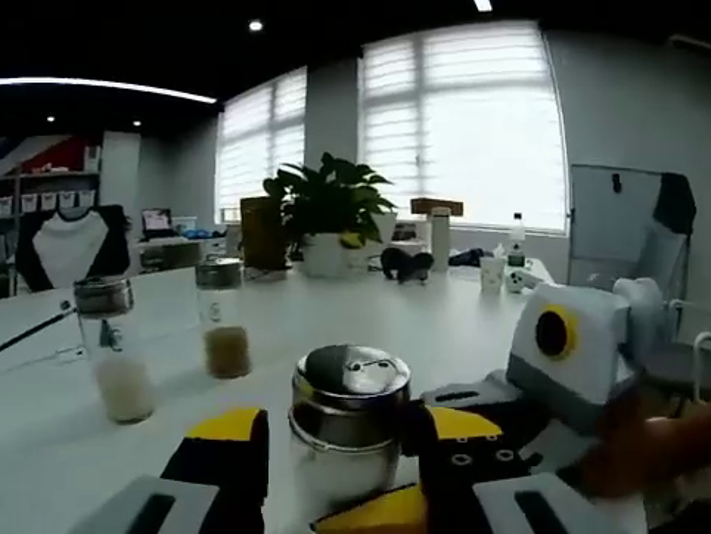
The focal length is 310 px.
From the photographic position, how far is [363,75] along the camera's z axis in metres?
2.524

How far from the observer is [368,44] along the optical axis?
2.450 m

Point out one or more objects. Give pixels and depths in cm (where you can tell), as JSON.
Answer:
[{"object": "white table", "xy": [27, 440]}, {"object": "potted plant", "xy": [334, 211], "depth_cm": 86.7}, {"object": "steel lid", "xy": [348, 375]}]

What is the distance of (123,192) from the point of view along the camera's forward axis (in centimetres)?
370.8

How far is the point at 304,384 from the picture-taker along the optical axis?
0.339 feet

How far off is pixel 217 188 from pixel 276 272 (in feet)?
11.533

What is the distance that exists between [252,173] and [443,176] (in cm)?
227.9

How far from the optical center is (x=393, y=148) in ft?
8.151

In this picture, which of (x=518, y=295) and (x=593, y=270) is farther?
(x=593, y=270)

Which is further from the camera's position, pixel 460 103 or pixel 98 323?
pixel 460 103

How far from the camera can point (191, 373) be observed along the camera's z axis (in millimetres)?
292

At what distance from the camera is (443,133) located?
224.0cm

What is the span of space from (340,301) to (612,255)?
5.960 feet

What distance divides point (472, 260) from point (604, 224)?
1130 mm

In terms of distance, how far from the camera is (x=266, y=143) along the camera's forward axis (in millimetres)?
3309

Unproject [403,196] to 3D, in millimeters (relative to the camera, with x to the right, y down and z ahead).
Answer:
(397, -579, 2499)

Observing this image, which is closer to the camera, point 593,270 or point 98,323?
point 98,323

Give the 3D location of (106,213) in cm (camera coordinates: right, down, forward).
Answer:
(-86.2, -19.5, 81.2)
